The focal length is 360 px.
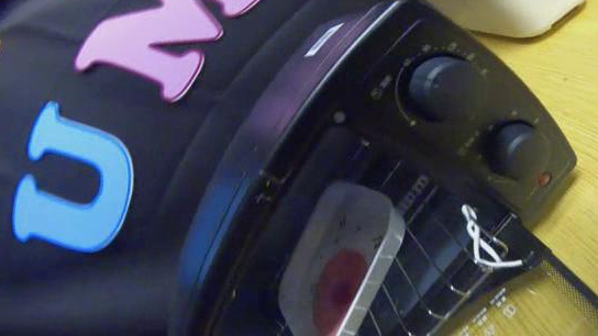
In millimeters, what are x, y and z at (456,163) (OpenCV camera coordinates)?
(84, -6, 184)

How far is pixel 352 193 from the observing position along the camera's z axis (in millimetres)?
309

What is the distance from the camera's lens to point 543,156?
0.563ft

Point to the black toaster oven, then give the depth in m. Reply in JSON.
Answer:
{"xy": [286, 191], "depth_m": 0.174}

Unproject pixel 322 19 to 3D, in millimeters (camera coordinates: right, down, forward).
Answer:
(16, -359, 697)

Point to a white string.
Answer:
(480, 245)

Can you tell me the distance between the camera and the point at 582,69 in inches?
10.43

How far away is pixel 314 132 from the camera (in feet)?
0.547

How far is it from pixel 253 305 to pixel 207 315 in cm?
18.0

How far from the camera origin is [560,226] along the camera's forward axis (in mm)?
207

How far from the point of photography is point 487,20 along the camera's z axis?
0.388 metres

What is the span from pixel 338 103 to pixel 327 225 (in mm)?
187

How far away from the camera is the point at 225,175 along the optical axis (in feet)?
0.778

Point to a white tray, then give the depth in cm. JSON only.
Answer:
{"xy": [363, 231], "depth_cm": 27.3}

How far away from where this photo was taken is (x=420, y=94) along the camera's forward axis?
0.508 feet

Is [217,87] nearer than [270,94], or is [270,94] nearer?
[270,94]

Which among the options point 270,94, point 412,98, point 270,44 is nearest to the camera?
point 412,98

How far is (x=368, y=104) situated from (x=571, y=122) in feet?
0.692

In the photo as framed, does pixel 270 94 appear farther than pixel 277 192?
Yes

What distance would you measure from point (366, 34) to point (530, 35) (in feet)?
1.050
